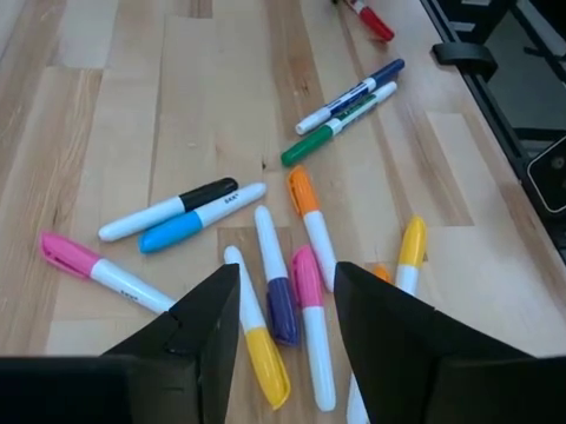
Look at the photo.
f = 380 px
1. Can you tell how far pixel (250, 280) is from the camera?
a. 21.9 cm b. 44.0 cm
a. 21.9 cm
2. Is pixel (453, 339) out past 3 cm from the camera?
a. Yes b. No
a. Yes
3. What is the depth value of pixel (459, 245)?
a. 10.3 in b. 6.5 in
a. 10.3 in
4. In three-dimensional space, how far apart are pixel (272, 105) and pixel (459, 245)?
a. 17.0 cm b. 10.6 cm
a. 17.0 cm
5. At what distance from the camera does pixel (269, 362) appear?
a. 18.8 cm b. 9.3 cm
a. 18.8 cm
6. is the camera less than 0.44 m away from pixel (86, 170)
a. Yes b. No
a. Yes
